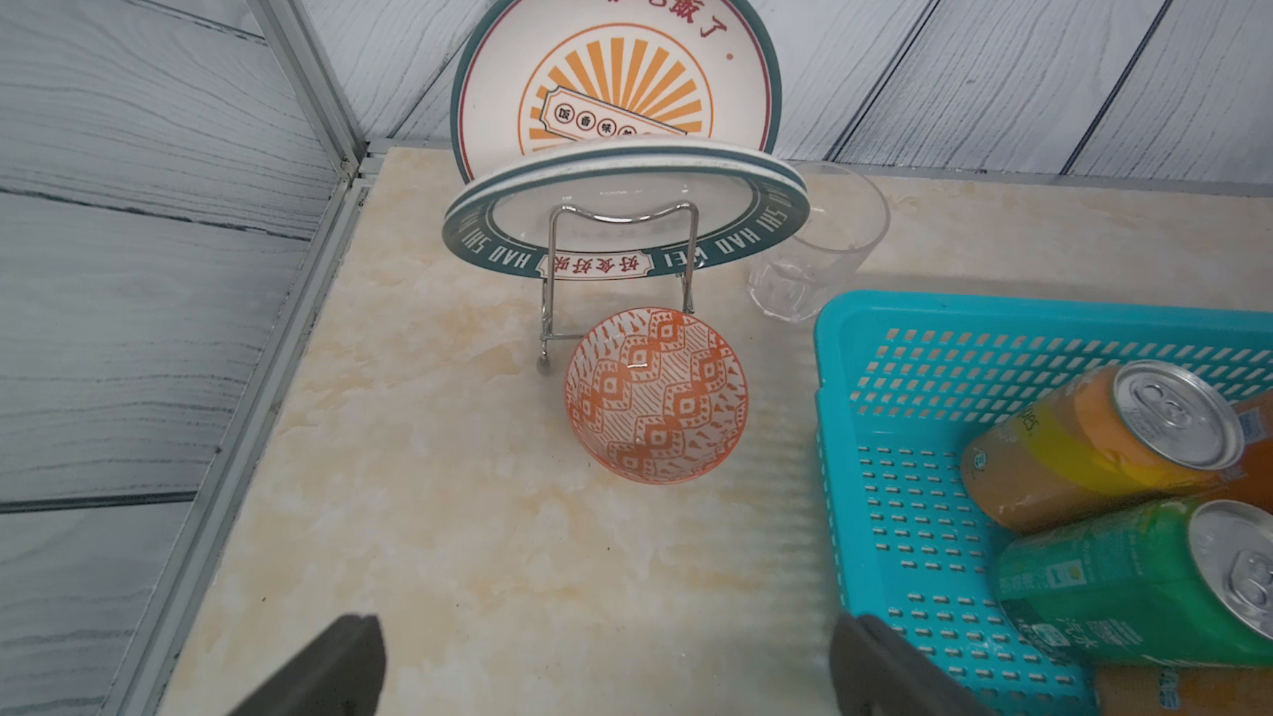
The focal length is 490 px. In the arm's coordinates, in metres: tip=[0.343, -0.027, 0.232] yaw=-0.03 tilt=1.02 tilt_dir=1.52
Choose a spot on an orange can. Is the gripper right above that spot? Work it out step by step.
Orange can: pixel (1130, 436)
Where the gripper would land: (585, 659)
Gap right in the image ≈ 0.259 m
Gap up in the image ≈ 0.081 m
Image right, in the arm's axes = (cos(yaw), sin(yaw)) = (cos(-0.03), sin(-0.03)) = (1.000, -0.030)
Image up, in the arm's axes = (-sin(yaw), cos(yaw)) = (0.030, 1.000)
Move = gap right × image right + gap up × image up = 0.259 × (1.000, -0.030) + 0.081 × (0.030, 1.000) = (0.261, 0.073) m
Goal = tip + move = (0.343, -0.027) + (0.261, 0.073) = (0.604, 0.046) m
Distance to move = √(0.261² + 0.073²) = 0.271 m
Lined up (within 0.02 m)? 0.271 ≥ 0.02, so no
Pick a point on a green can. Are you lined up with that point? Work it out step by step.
Green can: pixel (1144, 584)
Where the gripper would land: (585, 659)
Gap right in the image ≈ 0.248 m
Gap up in the image ≈ 0.022 m
Image right, in the arm's axes = (cos(yaw), sin(yaw)) = (cos(-0.03), sin(-0.03)) = (1.000, -0.030)
Image up, in the arm's axes = (-sin(yaw), cos(yaw)) = (0.030, 1.000)
Move = gap right × image right + gap up × image up = 0.248 × (1.000, -0.030) + 0.022 × (0.030, 1.000) = (0.249, 0.015) m
Goal = tip + move = (0.343, -0.027) + (0.249, 0.015) = (0.592, -0.012) m
Distance to move = √(0.249² + 0.015²) = 0.249 m
Lined up (within 0.02 m)? 0.249 ≥ 0.02, so no
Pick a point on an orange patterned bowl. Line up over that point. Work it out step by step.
Orange patterned bowl: pixel (655, 375)
Where the gripper would land: (585, 659)
Gap right in the image ≈ 0.051 m
Gap up in the image ≈ 0.166 m
Image right, in the arm's axes = (cos(yaw), sin(yaw)) = (cos(-0.03), sin(-0.03)) = (1.000, -0.030)
Image up, in the arm's axes = (-sin(yaw), cos(yaw)) = (0.030, 1.000)
Move = gap right × image right + gap up × image up = 0.051 × (1.000, -0.030) + 0.166 × (0.030, 1.000) = (0.056, 0.164) m
Goal = tip + move = (0.343, -0.027) + (0.056, 0.164) = (0.399, 0.137) m
Distance to move = √(0.056² + 0.164²) = 0.173 m
Lined up already (within 0.02 m)? 0.173 ≥ 0.02, so no
